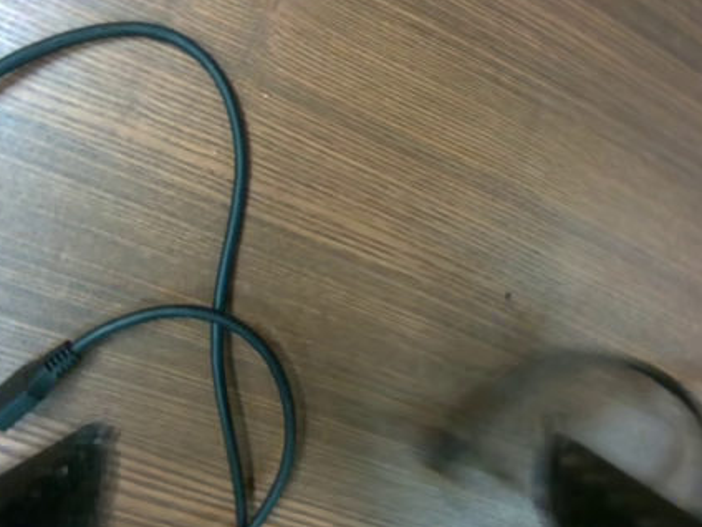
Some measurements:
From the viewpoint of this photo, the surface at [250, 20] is 22.8 cm away.
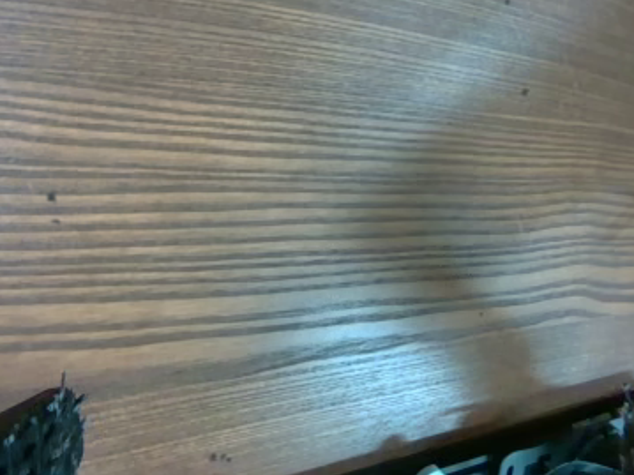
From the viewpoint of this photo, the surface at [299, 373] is 33.0 cm away.
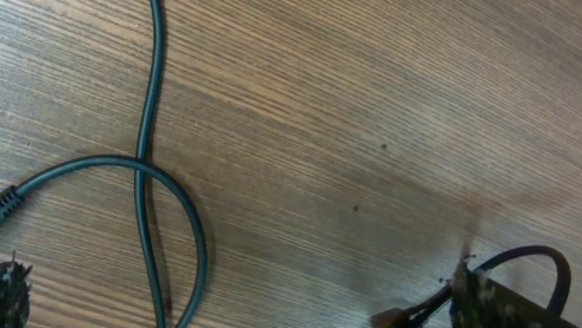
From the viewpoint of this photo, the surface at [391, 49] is 26.5 cm away.
